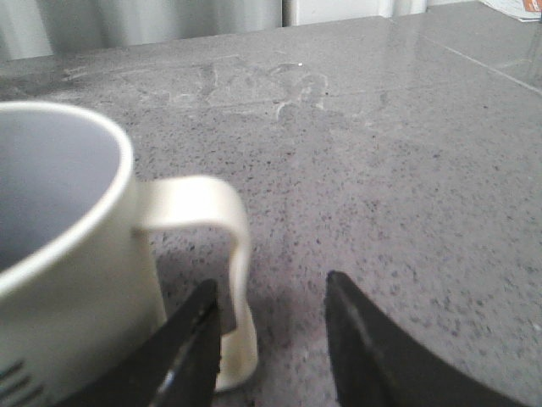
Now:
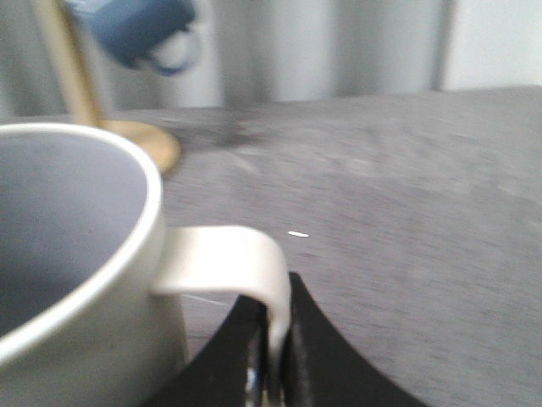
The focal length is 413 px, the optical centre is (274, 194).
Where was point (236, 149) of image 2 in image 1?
[52, 95]
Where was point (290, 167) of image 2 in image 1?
[108, 107]
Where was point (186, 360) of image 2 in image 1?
on the gripper
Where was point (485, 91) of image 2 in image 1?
[326, 24]
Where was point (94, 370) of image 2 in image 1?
moved
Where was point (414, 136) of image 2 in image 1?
[247, 67]
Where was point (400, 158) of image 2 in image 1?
[226, 88]
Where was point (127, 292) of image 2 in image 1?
on the gripper
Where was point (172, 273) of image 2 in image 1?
moved
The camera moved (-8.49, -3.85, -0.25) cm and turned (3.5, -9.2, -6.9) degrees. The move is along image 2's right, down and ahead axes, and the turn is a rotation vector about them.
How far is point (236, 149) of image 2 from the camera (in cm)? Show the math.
Same point in image 1: (52, 95)
Lens distortion: small
Corrected for the turn = (52, 95) rotated by (-3.5, 9.2, 6.9) degrees = (144, 107)
Disparity in x = 144 - 236 = -92 px
Pixels from centre = 144 - 274 = -130 px
Depth = (focal length × move right - pixels from centre × move ahead) / disparity = (413 × (-8.49) - (-130) × (-0.25)) / (-92) = (-3506.37 - 32.5) / (-92) = -3538.87 / (-92) = 38.5 cm
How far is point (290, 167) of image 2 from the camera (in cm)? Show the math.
Same point in image 1: (108, 107)
Lens distortion: small
Corrected for the turn = (108, 107) rotated by (-3.5, 9.2, 6.9) degrees = (192, 122)
Disparity in x = 192 - 290 = -98 px
Pixels from centre = 192 - 274 = -82 px
Depth = (focal length × move right - pixels from centre × move ahead) / disparity = (413 × (-8.49) - (-82) × (-0.25)) / (-98) = (-3506.37 - 20.5) / (-98) = -3526.87 / (-98) = 36.0 cm
